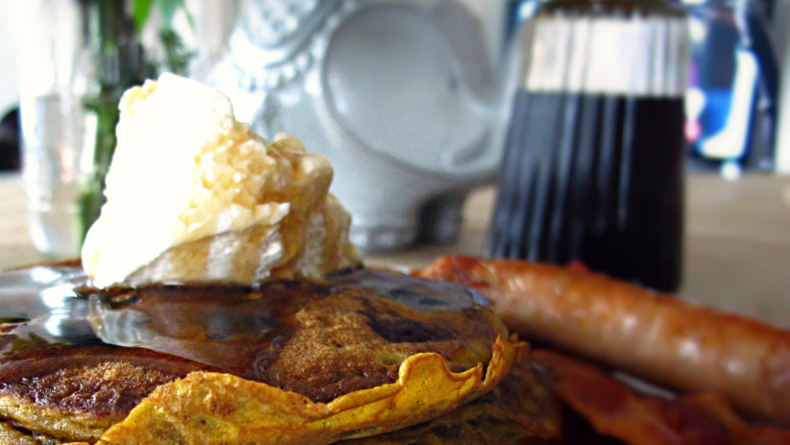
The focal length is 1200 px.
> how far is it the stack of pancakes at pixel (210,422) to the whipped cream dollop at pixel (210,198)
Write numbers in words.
Six centimetres.
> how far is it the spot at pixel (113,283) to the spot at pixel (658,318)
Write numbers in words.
Fourteen centimetres.
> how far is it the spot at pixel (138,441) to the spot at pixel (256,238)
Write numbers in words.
Six centimetres.
